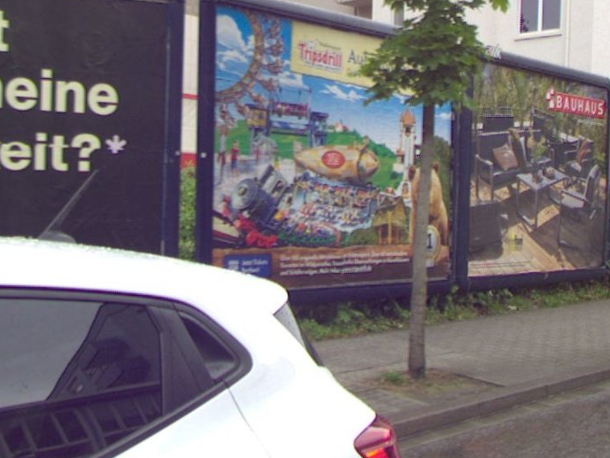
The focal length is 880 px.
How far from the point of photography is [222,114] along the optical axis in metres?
7.87

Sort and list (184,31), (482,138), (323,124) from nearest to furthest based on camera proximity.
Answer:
(184,31) → (323,124) → (482,138)

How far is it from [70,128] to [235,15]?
6.13 feet

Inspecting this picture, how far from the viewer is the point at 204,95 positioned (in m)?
7.69

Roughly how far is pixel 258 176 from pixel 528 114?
4.77m

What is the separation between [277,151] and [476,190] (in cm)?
329

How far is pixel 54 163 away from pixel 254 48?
7.11 feet

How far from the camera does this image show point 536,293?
1185 centimetres

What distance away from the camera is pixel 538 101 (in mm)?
11697

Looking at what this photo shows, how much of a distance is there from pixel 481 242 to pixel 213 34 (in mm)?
4655

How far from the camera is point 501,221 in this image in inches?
439

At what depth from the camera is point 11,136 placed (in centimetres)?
710

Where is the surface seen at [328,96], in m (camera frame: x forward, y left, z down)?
(8.91, -0.23, -1.30)

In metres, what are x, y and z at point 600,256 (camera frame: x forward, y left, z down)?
(13.12, -4.25, 0.37)

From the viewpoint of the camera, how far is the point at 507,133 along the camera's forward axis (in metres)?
11.2

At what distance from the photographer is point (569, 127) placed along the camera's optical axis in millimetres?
12296

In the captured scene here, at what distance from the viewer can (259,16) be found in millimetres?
8186

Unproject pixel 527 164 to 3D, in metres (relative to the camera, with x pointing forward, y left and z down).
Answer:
(11.55, -2.83, -0.80)

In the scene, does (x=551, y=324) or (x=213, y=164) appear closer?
(x=213, y=164)

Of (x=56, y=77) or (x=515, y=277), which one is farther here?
(x=515, y=277)

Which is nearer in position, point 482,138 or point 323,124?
point 323,124

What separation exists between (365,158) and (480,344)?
218cm

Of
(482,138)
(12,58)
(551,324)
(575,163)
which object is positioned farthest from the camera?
(575,163)
